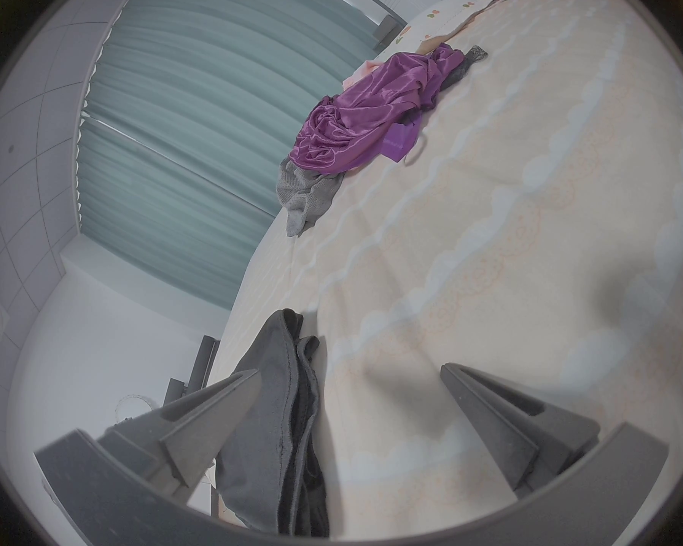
### What's the distance from my viewpoint to pixel x=214, y=318?
a. 2.3 m b. 4.6 m
a

### What's the distance from my viewpoint to pixel x=164, y=297?
a. 2.0 m b. 0.4 m c. 0.2 m d. 0.9 m
a

### What's the distance from my viewpoint to pixel x=300, y=272?
a. 0.2 m b. 0.4 m c. 0.3 m
c

### What's the distance from my viewpoint to pixel x=290, y=126?
a. 1.2 m b. 0.5 m c. 0.8 m d. 1.8 m
a

### What's the distance from my viewpoint to pixel x=274, y=193?
a. 1.6 m b. 2.5 m
a

### What's the distance from my viewpoint to pixel x=196, y=174?
a. 2.8 m b. 1.3 m c. 0.6 m d. 6.0 m
b

